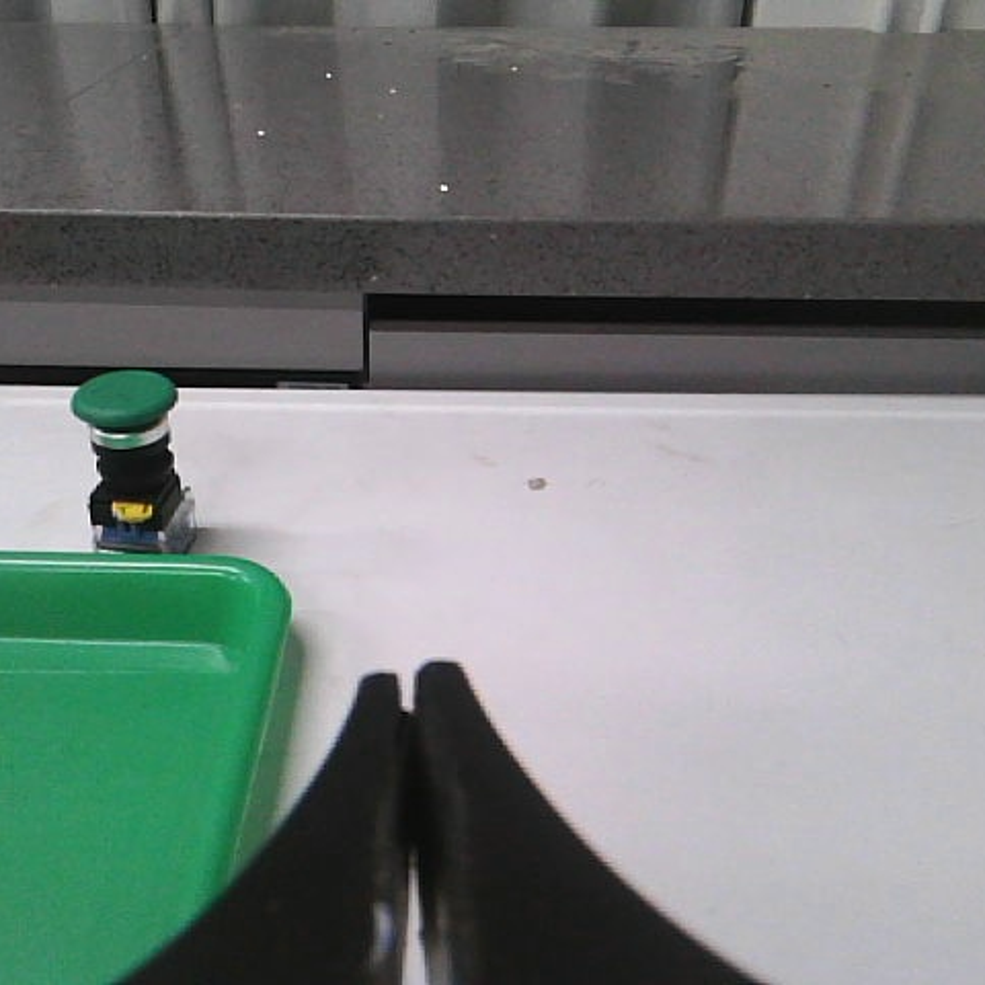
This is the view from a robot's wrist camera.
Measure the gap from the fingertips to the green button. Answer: 28 cm
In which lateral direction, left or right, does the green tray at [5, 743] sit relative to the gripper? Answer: left
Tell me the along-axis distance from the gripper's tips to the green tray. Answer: 18 cm
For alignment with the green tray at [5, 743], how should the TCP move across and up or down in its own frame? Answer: left by 13 cm and down by 13 cm
